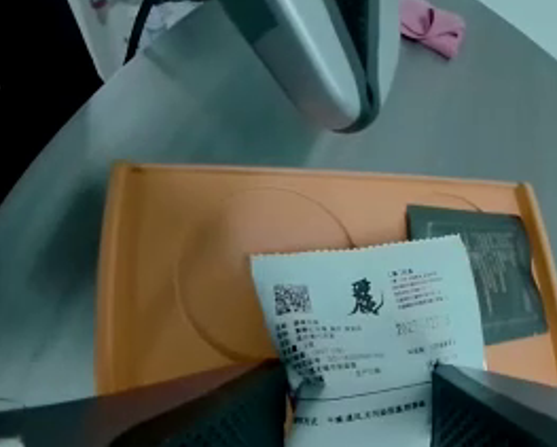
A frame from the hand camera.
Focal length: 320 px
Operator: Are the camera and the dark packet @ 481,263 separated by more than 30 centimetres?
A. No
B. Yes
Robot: A
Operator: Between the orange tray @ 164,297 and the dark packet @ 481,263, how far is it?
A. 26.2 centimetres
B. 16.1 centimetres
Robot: B
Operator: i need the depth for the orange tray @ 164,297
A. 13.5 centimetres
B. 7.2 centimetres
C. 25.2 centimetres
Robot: A
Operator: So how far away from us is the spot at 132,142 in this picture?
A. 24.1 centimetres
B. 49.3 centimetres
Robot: A
